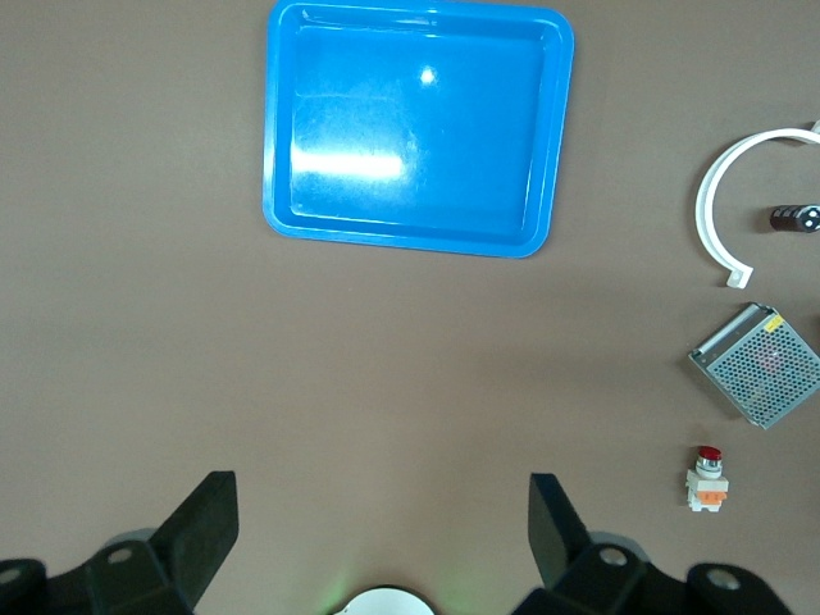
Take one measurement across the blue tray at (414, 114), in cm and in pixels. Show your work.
Physical size ≈ 33.5 cm
Opposite edges: (265, 113), (561, 135)
Apparent size = √((561 − 265)² + (135 − 113)²) = 297 px
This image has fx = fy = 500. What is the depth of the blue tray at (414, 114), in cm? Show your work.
Distance from the camera = focal length × physical size ÷ apparent size = 500 × 33.5 ÷ 297 = 56.4 cm
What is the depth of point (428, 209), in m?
0.596
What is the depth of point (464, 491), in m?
0.665
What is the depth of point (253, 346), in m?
0.642
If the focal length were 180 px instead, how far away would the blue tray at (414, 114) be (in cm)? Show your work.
Distance from the camera = focal length × physical size ÷ apparent size = 180 × 33.5 ÷ 297 = 20.3 cm
